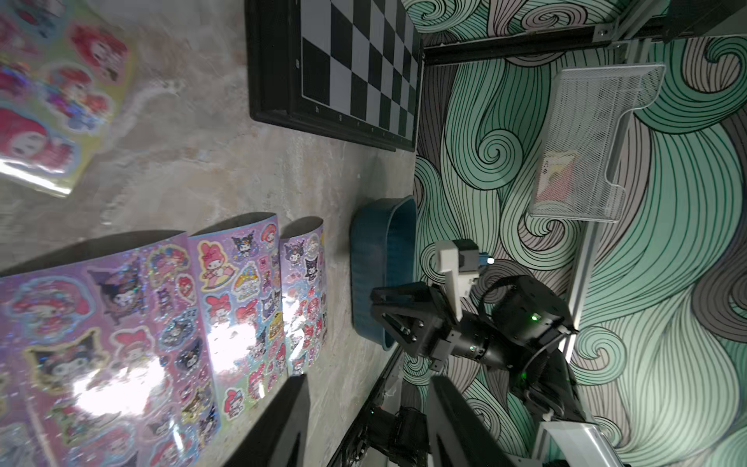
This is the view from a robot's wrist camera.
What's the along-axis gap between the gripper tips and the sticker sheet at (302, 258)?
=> 200 mm
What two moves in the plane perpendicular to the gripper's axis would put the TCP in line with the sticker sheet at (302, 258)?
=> left 77 mm; down 70 mm
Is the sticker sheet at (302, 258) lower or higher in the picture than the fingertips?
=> higher
